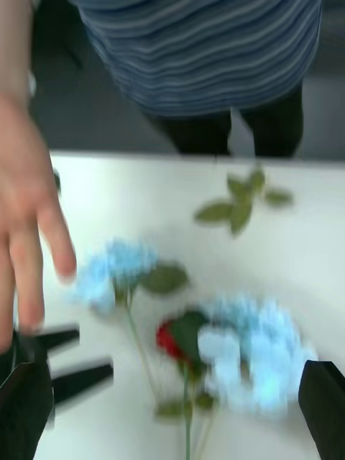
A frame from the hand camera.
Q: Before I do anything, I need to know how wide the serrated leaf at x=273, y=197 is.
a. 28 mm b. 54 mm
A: a
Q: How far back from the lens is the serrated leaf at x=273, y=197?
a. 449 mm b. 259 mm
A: a
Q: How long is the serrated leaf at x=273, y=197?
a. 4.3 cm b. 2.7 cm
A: a
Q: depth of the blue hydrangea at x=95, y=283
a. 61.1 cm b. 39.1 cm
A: b
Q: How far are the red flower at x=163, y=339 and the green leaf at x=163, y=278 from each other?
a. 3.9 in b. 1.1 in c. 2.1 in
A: a
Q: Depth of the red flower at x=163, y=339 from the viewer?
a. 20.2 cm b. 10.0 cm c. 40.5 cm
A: c
